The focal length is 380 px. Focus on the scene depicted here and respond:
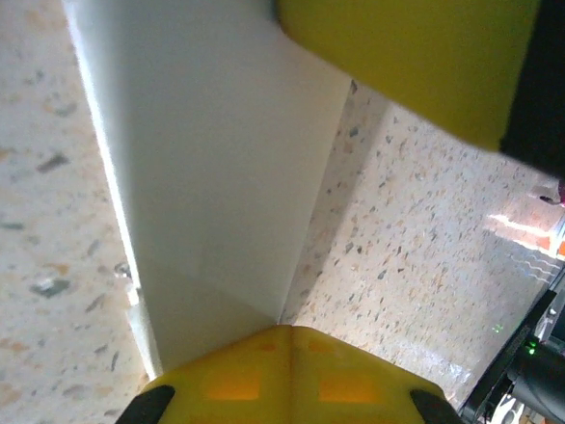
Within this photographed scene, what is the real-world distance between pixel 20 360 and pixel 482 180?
15.7cm

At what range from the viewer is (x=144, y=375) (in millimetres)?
69

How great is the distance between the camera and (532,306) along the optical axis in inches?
15.62

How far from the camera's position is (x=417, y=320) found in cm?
15.9

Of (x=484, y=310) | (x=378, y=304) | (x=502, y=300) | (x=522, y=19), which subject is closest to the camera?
(x=522, y=19)

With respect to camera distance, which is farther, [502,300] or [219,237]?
[502,300]

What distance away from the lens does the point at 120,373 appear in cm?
6.5

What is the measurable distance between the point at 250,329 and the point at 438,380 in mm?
189

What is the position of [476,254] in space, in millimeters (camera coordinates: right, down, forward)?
(96, 21, 183)

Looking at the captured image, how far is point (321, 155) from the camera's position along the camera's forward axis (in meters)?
0.079

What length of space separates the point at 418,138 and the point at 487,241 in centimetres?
11.1

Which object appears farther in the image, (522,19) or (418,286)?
(418,286)

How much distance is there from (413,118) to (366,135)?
0.064 feet

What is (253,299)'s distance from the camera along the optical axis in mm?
83

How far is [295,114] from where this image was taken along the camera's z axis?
71 mm

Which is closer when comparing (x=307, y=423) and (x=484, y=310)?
(x=307, y=423)

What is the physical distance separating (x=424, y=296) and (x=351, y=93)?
0.106 meters

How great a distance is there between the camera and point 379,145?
0.092 metres

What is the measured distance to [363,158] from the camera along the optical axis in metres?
0.090

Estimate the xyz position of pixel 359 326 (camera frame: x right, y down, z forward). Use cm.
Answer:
(2.5, 3.7, 12.3)

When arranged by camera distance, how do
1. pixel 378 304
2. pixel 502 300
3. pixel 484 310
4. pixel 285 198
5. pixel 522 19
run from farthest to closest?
1. pixel 502 300
2. pixel 484 310
3. pixel 378 304
4. pixel 285 198
5. pixel 522 19

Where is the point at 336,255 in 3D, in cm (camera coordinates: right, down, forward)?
(1.4, 1.1, 9.7)

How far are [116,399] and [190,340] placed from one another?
1.6cm
